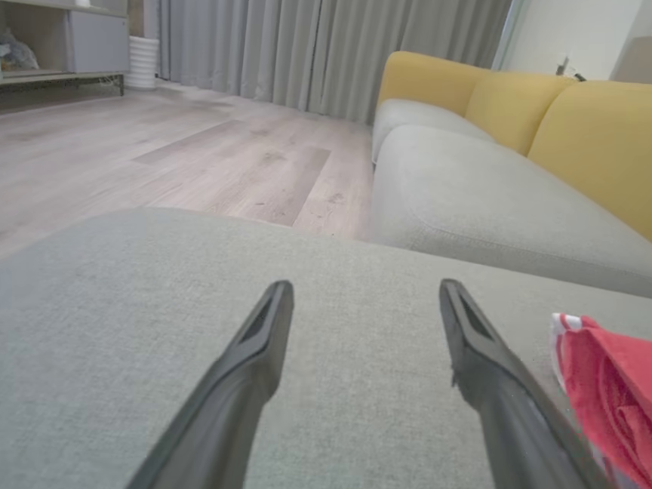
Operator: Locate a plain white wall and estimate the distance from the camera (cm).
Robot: 576,19, 189 cm
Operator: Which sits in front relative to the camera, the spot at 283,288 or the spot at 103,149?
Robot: spot at 283,288
